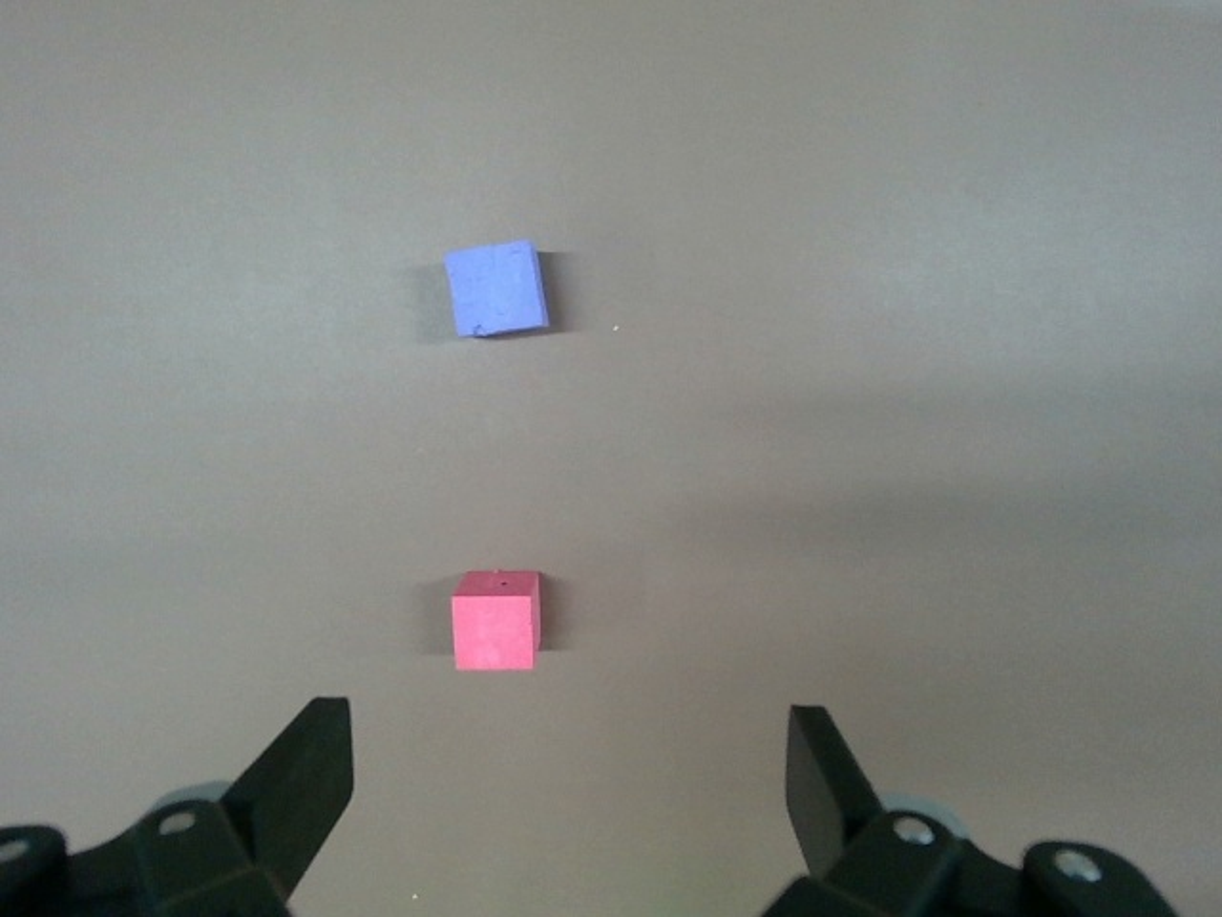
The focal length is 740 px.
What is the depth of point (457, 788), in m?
0.641
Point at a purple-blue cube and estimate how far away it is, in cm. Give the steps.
Position in the image: (493, 277)
Opposite edges: (452, 297), (541, 282)
Size in the image = sqrt((541 - 452)^2 + (297 - 282)^2) = 90 px
Actual size ≈ 6.2 cm
Depth = focal length * actual size / size in the image = 740 * 6.2 / 90 = 51.0 cm
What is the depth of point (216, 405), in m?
0.584
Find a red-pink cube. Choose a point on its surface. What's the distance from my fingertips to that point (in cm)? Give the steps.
Where the fingertips would meet: at (570, 746), depth ≈ 16.4 cm
Red-pink cube: at (493, 602), depth ≈ 55.6 cm
Forward = object depth - fingertip depth = 55.6 - 16.4 = 39.2 cm
Right of the fingertips ≈ -8.2 cm
Down from the fingertips ≈ 4.0 cm
Distance = sqrt(forward^2 + right^2 + down^2) = sqrt(39.2^2 + (-8.2)^2 + 4.0^2) = 40.2 cm
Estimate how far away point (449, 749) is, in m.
0.635
